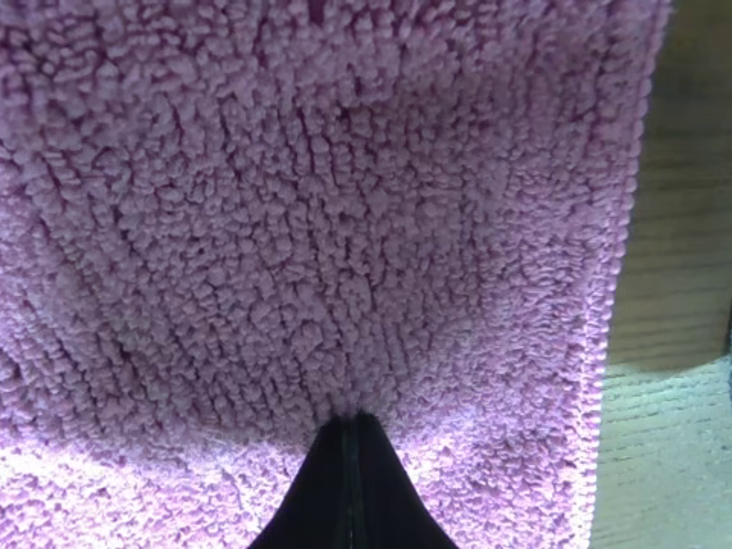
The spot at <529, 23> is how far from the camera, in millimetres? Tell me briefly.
The z-distance from the camera to the spot at <529, 23> is 64 mm.
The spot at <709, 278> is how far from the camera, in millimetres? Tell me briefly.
The z-distance from the camera to the spot at <709, 278> is 104 mm.
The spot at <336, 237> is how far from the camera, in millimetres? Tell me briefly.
The z-distance from the camera to the spot at <336, 237> is 72 mm.
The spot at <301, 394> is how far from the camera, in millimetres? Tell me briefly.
The z-distance from the camera to the spot at <301, 394> is 83 mm.
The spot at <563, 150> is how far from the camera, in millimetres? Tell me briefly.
The z-distance from the camera to the spot at <563, 150> is 74 mm.
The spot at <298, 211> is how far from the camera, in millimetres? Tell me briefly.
The z-distance from the camera to the spot at <298, 211> is 68 mm.
